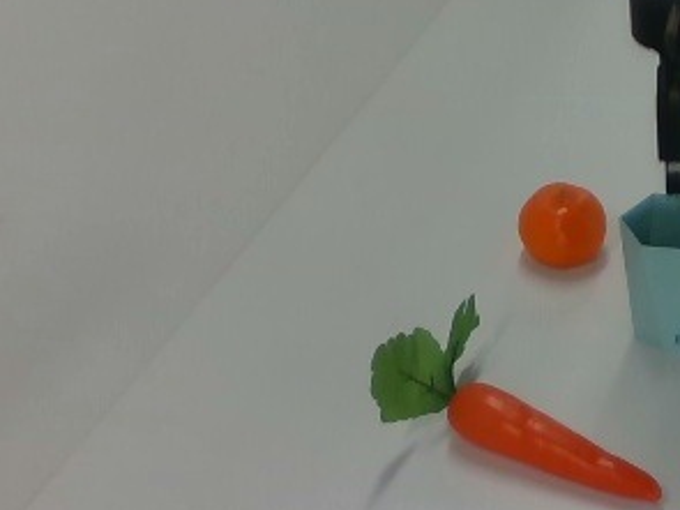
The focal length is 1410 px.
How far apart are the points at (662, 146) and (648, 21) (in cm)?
9.1
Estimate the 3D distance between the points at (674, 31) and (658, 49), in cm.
2.0
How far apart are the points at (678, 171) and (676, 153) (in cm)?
3.2
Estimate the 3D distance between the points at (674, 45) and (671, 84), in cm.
2.8
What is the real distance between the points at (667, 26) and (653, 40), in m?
0.017
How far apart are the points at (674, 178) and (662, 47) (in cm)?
10.6
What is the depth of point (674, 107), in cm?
100.7
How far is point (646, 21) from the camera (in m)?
1.012
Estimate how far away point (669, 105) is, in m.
1.006
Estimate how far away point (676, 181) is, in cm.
106.6
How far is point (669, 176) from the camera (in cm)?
106.4
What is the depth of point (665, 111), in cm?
101.0
